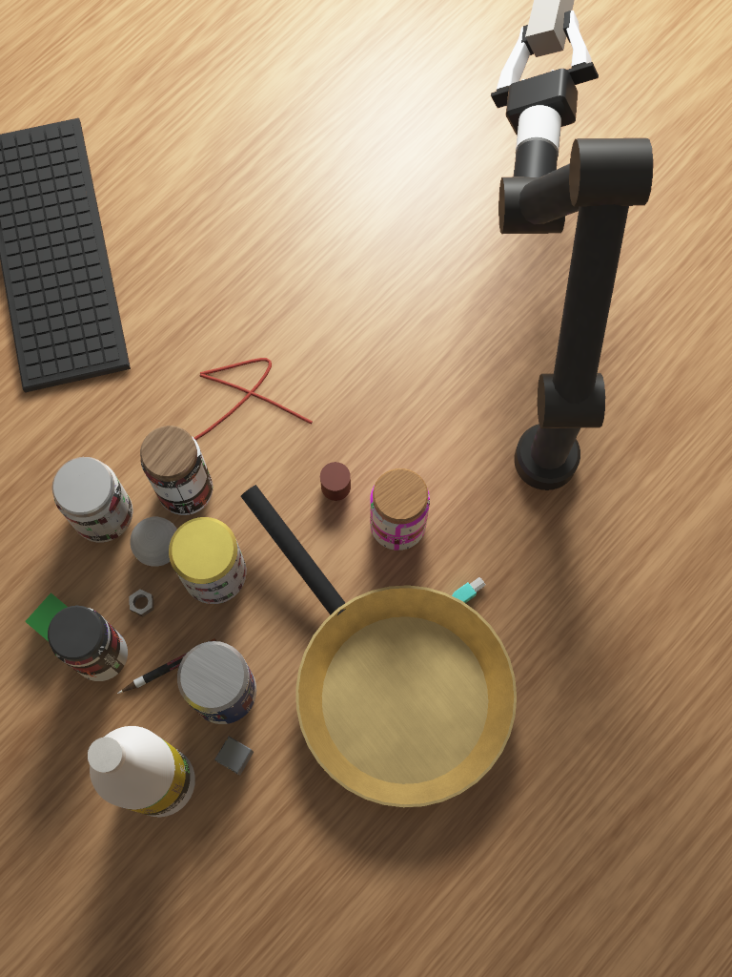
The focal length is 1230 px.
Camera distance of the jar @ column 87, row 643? 1.27 m.
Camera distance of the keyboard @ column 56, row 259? 1.53 m.
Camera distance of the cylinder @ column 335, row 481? 1.42 m.
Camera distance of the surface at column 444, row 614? 1.39 m.
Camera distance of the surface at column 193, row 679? 1.28 m.
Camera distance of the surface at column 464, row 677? 1.39 m.
